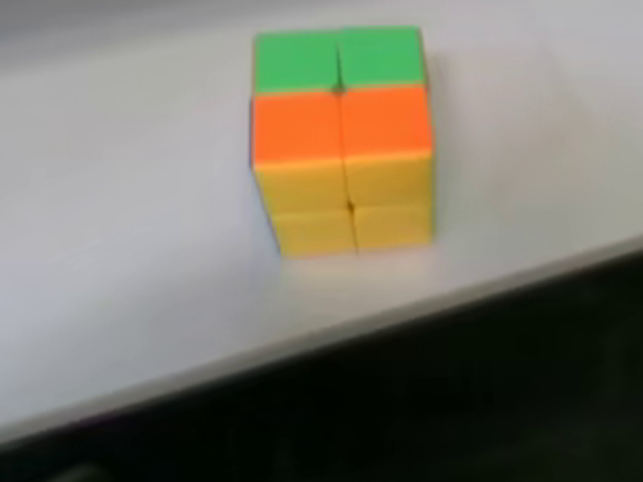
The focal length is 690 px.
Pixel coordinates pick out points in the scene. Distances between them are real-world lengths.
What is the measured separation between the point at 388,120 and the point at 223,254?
77 mm

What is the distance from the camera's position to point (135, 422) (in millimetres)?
302

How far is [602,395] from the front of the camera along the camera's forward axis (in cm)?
28.1

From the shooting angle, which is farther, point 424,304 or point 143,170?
point 143,170

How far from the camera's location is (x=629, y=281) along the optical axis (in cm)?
30.5

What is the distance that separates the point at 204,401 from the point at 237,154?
4.41 inches

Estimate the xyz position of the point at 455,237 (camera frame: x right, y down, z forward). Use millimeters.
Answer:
(46, -1, 230)

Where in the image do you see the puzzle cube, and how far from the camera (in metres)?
(346, 141), 0.191 metres

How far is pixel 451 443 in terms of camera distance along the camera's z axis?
281mm

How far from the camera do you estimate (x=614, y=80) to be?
255 mm

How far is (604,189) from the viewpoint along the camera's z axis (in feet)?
0.761

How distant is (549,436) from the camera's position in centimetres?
27.6

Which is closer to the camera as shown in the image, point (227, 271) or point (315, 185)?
point (315, 185)

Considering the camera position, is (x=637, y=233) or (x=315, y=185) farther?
(x=637, y=233)

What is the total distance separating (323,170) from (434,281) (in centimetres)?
5.8

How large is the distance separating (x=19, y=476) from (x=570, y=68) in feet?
0.902

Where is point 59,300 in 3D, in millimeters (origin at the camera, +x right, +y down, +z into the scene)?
(-81, 19, 235)

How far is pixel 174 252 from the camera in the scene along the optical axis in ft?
0.784
